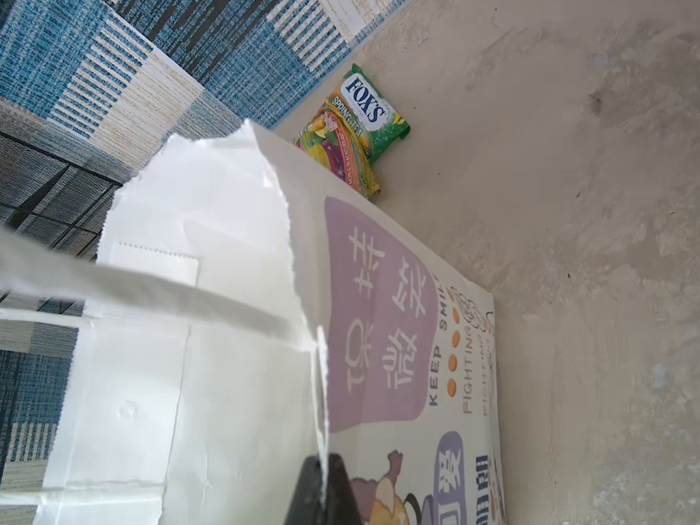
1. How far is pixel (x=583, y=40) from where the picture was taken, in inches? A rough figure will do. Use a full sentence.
The camera is separated from pixel (x=583, y=40) by 14 inches.
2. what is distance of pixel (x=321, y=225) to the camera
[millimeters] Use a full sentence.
The camera sees pixel (x=321, y=225) at a depth of 109 millimeters.
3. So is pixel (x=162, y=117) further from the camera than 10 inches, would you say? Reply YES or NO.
YES
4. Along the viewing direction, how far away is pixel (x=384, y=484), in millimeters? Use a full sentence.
The camera is separated from pixel (x=384, y=484) by 120 millimeters.
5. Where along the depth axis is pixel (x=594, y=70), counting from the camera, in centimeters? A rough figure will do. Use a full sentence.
Pixel (x=594, y=70) has a depth from the camera of 35 centimeters.
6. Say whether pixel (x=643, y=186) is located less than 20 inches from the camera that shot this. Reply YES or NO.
YES
